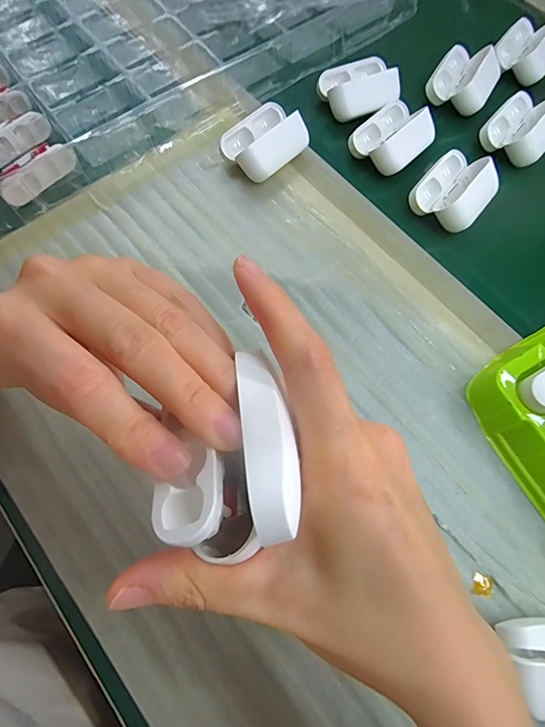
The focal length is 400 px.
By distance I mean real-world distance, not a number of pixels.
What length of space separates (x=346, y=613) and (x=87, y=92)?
0.442 m

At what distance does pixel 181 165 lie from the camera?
339mm

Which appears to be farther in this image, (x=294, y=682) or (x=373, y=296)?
(x=373, y=296)

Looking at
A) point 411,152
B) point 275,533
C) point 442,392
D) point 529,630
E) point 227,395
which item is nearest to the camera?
point 275,533

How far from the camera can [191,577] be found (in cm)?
11.8

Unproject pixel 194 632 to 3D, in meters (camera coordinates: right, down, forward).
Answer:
(-0.043, 0.148, 0.222)

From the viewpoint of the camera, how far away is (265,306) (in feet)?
0.413

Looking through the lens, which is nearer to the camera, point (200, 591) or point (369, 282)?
point (200, 591)

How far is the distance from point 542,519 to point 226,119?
383 mm

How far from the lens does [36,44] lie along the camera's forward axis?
38.6cm

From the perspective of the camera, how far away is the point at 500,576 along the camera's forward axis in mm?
235

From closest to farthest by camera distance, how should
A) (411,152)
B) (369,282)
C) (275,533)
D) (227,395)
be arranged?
(275,533), (227,395), (369,282), (411,152)

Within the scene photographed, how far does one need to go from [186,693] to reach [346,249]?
0.296 meters

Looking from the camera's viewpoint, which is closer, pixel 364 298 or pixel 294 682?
pixel 294 682

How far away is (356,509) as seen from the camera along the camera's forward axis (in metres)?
0.116

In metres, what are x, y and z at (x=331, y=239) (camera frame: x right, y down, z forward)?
(0.045, -0.095, 0.309)

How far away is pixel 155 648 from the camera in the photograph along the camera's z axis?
0.727ft

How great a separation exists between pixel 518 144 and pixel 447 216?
9.8 cm

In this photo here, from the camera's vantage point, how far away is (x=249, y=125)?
330 millimetres

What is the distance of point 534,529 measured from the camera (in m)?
0.244

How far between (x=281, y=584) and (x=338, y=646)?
0.076ft

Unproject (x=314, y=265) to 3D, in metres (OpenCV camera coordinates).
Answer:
(0.031, -0.073, 0.298)

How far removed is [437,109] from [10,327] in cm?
40.9
